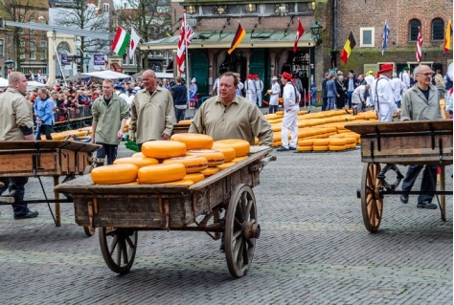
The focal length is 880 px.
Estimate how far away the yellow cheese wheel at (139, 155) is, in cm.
830.9
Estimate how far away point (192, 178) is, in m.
7.60
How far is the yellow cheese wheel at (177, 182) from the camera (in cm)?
738.3
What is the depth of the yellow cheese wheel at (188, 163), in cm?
773.4
